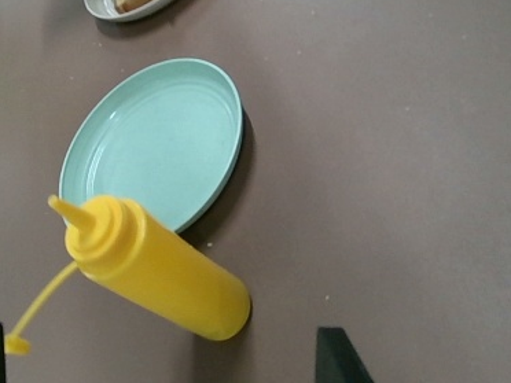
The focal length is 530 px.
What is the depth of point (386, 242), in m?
0.346
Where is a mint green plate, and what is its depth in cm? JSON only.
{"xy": [158, 144], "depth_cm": 49.9}
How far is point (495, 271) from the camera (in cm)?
30.5
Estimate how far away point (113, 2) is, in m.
0.666
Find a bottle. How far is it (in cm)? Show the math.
Location: (118, 245)
Edges: (128, 298), (165, 228)
Size in pixels = √((165 - 128)² + (298 - 228)²) = 79 px
True size ≈ 4.2 cm
Distance = focal length · true size / size in pixels = 530 · 4.2 / 79 = 28.2 cm
